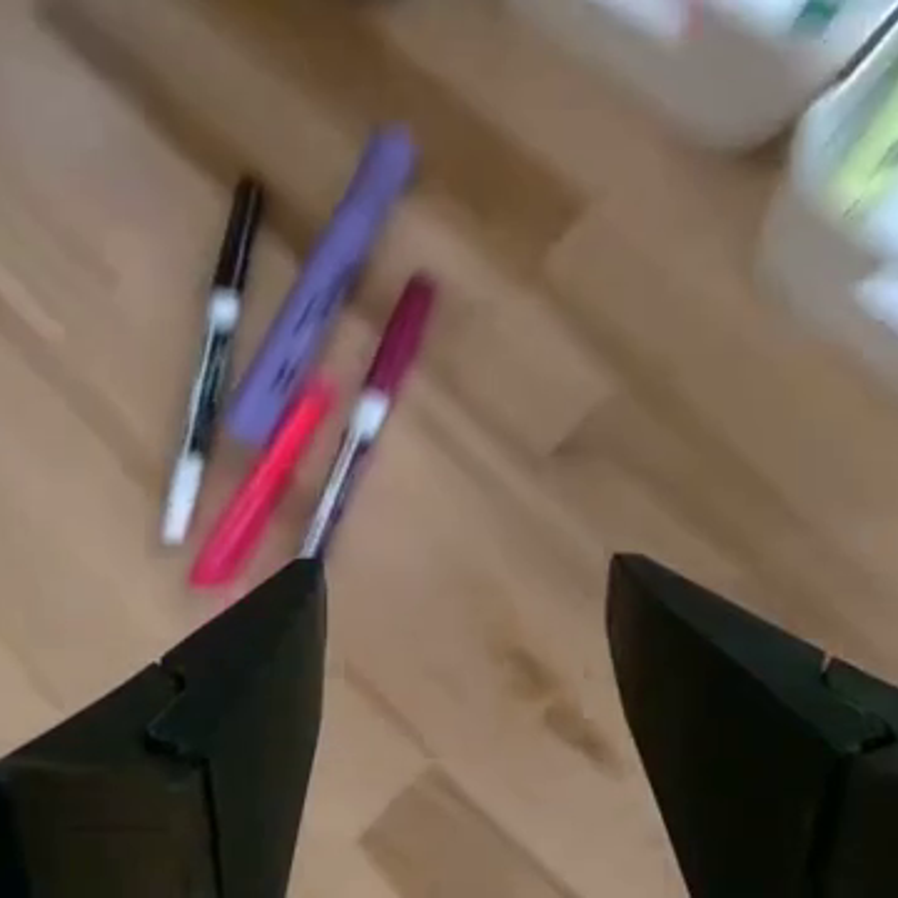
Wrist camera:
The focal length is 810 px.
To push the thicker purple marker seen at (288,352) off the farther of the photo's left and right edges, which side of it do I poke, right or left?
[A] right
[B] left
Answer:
B
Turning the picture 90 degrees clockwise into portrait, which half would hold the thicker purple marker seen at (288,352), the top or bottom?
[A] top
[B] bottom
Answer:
A
